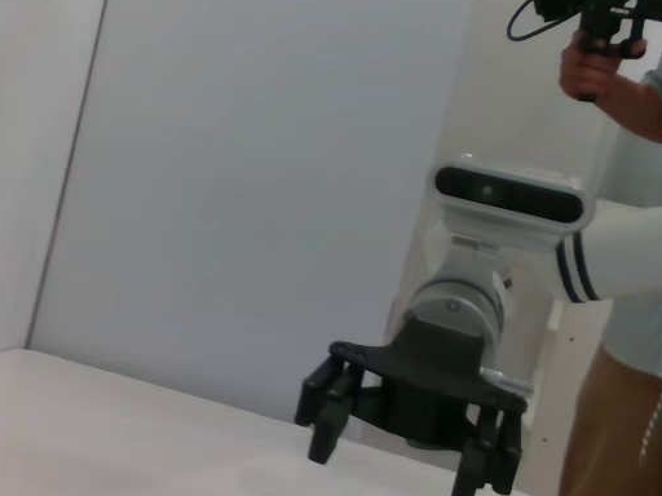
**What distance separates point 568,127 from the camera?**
71.5 inches

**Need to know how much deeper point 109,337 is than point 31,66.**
4.8 inches

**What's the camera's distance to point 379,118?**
33.8 inches

